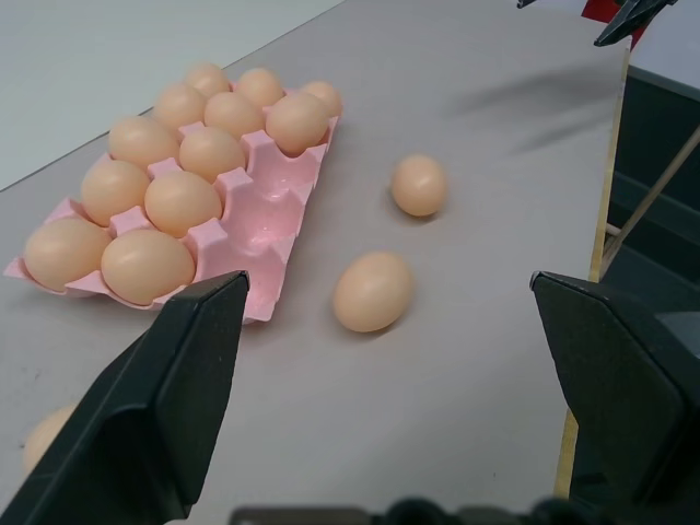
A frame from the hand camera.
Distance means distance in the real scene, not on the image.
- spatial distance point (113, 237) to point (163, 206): 3.6 cm
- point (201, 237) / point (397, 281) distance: 10.3 cm
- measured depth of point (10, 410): 18.5 cm
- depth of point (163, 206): 22.3 cm
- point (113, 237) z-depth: 23.1 cm
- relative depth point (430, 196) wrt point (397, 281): 5.9 cm
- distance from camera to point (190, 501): 6.9 cm
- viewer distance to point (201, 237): 22.2 cm
